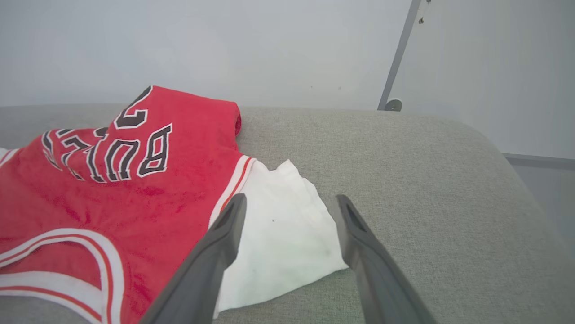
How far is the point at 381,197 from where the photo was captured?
23.8 centimetres

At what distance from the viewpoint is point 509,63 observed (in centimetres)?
45.1

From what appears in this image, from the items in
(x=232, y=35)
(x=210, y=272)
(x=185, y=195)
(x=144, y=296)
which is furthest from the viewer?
(x=232, y=35)

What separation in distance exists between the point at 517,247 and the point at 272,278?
244 millimetres

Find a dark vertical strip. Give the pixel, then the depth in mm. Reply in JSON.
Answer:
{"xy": [397, 59], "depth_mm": 461}

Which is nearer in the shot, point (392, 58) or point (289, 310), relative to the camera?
point (289, 310)

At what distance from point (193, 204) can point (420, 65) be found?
52.8 cm

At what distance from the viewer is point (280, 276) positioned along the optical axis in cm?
19.0

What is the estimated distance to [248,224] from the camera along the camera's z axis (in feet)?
0.699

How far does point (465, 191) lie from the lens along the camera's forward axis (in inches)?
9.87

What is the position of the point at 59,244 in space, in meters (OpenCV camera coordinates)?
(-0.216, 0.078, 0.201)

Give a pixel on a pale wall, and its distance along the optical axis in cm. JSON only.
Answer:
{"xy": [224, 45], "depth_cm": 43.8}

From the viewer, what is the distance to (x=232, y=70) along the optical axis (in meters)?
0.475

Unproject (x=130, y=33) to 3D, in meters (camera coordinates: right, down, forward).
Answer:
(-0.316, -0.259, 0.434)

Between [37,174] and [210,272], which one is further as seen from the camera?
[37,174]

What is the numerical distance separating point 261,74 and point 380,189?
35.5 centimetres

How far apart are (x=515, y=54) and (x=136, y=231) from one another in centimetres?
72.3

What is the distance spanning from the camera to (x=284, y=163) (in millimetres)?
253

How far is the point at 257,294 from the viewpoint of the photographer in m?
0.183
